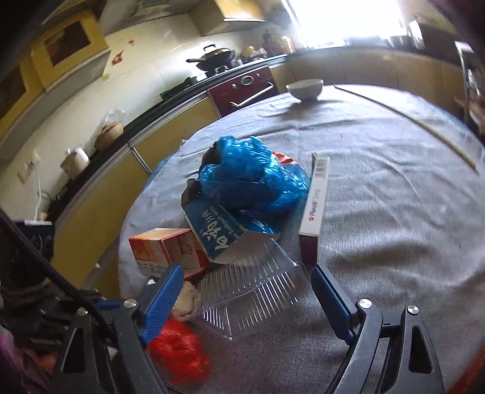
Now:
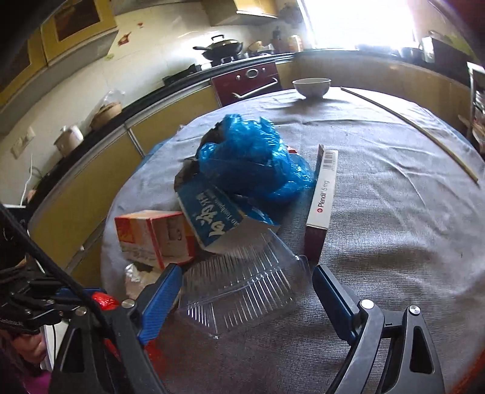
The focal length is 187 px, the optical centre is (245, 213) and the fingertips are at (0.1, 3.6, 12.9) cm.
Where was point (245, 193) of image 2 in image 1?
[245, 208]
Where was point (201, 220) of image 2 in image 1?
[207, 235]
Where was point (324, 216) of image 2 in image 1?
[315, 224]
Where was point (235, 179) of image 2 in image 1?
[233, 197]
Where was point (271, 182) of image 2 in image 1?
[267, 196]
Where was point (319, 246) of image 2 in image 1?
[314, 252]
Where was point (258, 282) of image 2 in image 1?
[261, 287]
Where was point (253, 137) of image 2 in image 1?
[245, 158]
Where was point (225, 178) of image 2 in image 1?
[225, 198]
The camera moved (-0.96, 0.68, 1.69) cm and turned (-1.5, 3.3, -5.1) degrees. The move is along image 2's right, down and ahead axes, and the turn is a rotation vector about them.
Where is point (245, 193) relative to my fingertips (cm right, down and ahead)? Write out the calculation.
Same point in image 1: (245, 208)
Lens distortion: small
Without the rotation = (245, 208) rotated by (1.5, -3.3, 5.1) degrees = (235, 203)
Shift in x = 235 - 245 = -10 px
Pixels from centre = 235 - 245 = -10 px
Depth = (focal length * move right - pixels from centre * move ahead) / shift = (187 * (-0.96) - (-10) * 1.69) / (-10) = (-179.52 - (-16.9)) / (-10) = -162.62 / (-10) = 16.3 cm
Right of the camera = (x - centre x) * depth / focal length = (245 - 245) * 16.3 / 187 = 0.0 cm
Down from the camera = (y - centre y) * depth / focal length = (193 - 213) * 16.3 / 187 = -1.7 cm
From the fingertips = (right, down, depth) - fingertips = (0.0, -1.7, 16.3) - (0.1, 3.6, 12.9) = (-0.1, -5.3, 3.4) cm
Would closing now pinch that exact spot? no
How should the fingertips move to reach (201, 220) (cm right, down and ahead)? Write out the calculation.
Same point in image 1: (207, 235)
Lens distortion: small
Without the rotation = (207, 235) rotated by (1.5, -3.3, 5.1) degrees = (194, 226)
Shift in x = 194 - 201 = -7 px, too small to triangulate
Depth: about 14.4 cm
Right of the camera = (x - centre x) * depth / focal length = (201 - 245) * 14.4 / 187 = -3.4 cm
Down from the camera = (y - centre y) * depth / focal length = (220 - 213) * 14.4 / 187 = 0.5 cm
From the fingertips = (right, down, depth) - fingertips = (-3.4, 0.5, 14.4) - (0.1, 3.6, 12.9) = (-3.5, -3.1, 1.5) cm
Would closing now pinch that exact spot? no
